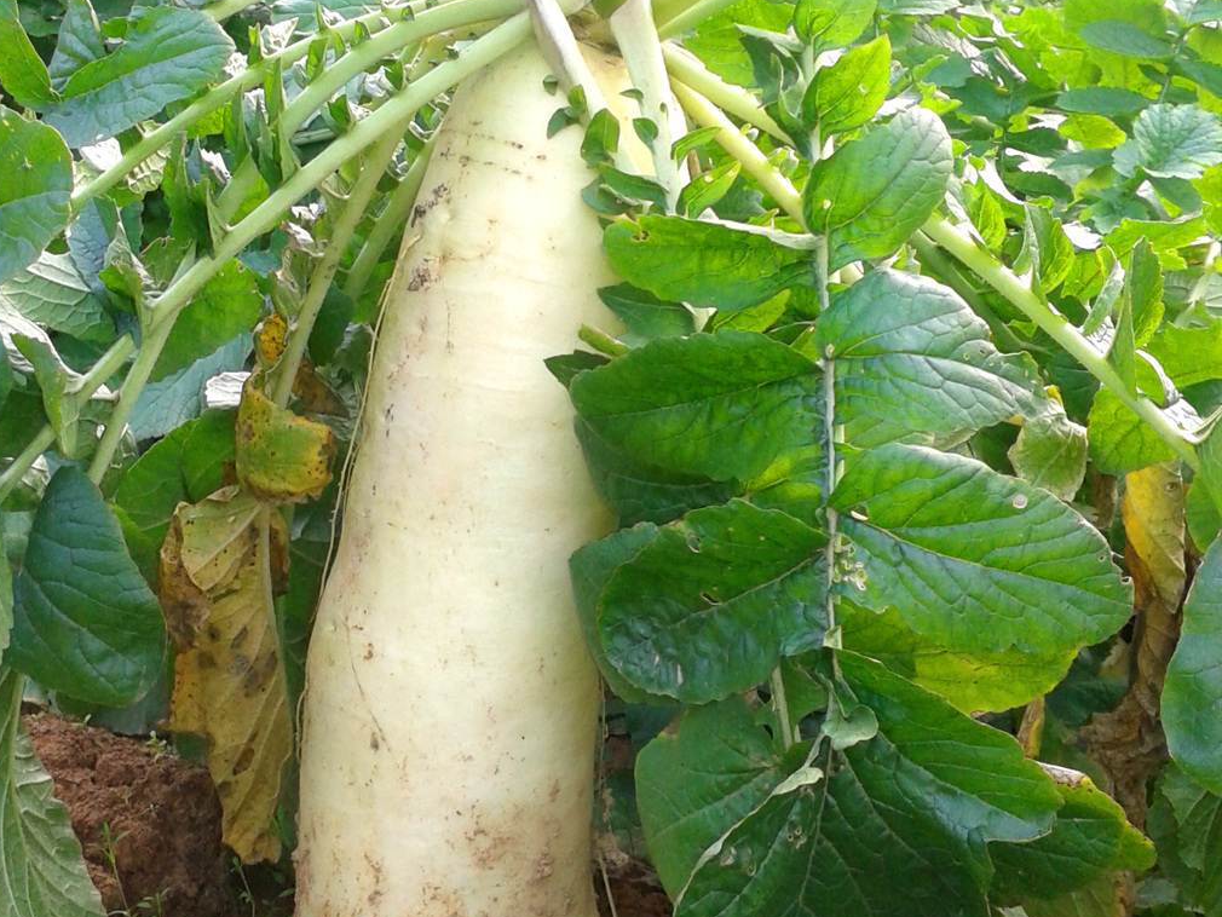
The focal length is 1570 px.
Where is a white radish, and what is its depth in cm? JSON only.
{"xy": [467, 634], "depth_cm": 52.4}
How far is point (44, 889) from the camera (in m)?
0.502
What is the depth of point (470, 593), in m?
0.526
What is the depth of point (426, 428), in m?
0.541
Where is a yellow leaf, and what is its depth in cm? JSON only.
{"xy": [230, 656], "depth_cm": 55.4}
